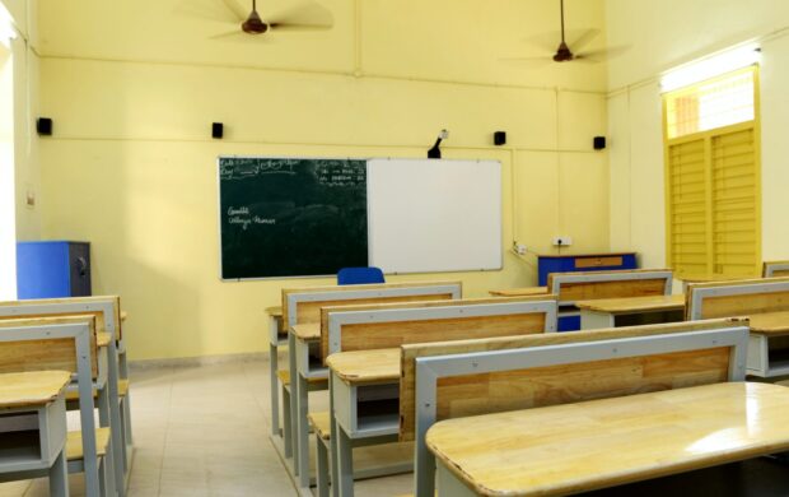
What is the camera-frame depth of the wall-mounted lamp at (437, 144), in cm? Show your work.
Edge pixels: (442, 129), (433, 159)
Physical span across the view ~ 31.0 cm
Span in pixels = sqrt((442 - 433)**2 + (159 - 129)**2) = 31 px
Focal length ~ 570 px
Distance from the camera = focal length * physical span / span in pixels = 570 * 31.0 / 31 = 570.0 cm
